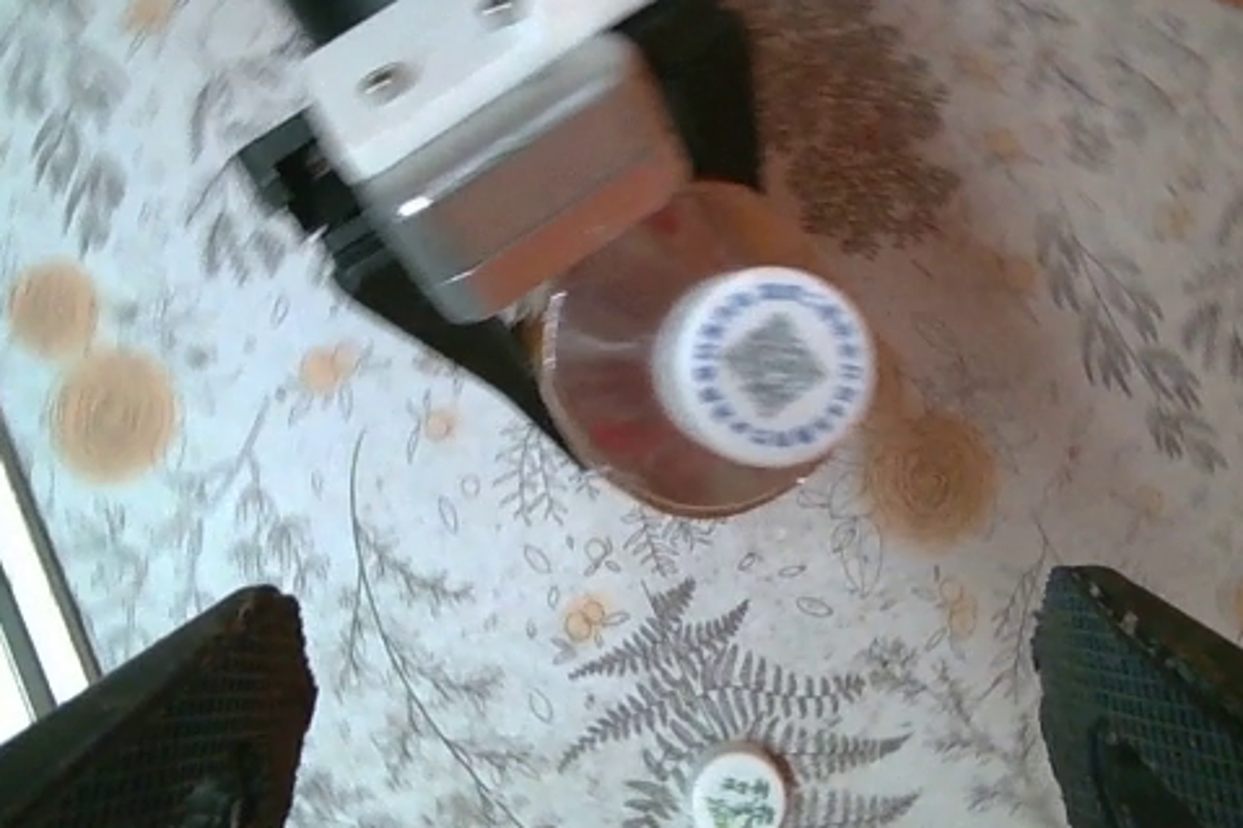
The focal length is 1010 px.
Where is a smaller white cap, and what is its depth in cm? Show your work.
Pixel: (740, 792)
Endpoints: (691, 798), (787, 798)
Span in the image = 787 − 691 = 96 px
Real span ≈ 2.9 cm
Depth = focal length × real span / span in the image = 1010 × 2.9 / 96 = 30.5 cm
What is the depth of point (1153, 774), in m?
0.077
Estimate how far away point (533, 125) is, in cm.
14.2
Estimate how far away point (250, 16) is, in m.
0.345
